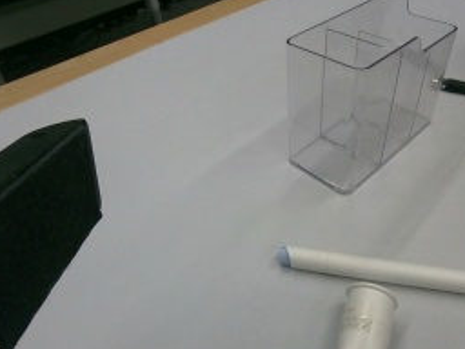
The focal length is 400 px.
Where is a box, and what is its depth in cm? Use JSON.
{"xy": [369, 91], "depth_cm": 23.6}
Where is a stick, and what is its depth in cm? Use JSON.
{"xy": [413, 275], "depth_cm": 22.5}
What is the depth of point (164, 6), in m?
2.470
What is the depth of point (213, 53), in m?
0.475
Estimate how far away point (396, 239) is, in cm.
25.5
